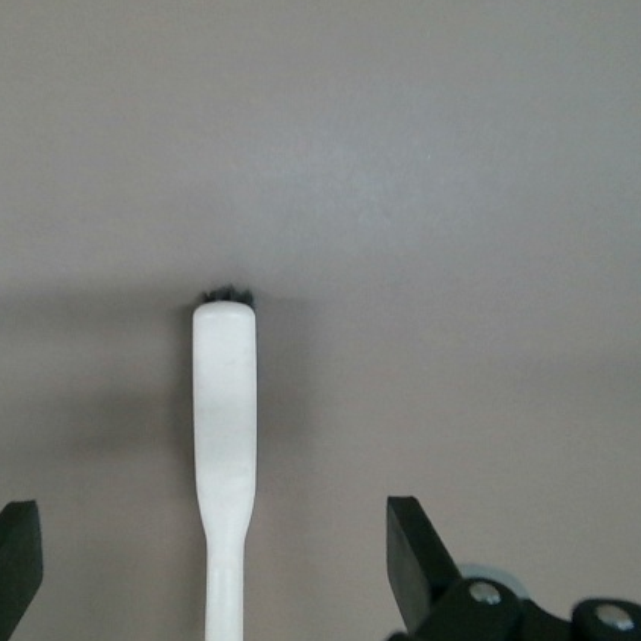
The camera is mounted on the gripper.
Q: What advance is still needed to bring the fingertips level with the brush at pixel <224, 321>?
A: 0.209m
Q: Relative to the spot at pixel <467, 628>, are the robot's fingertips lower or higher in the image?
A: higher
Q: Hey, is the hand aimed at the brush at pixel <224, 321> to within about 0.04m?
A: yes
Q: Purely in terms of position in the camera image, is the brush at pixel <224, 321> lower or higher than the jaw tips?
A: higher
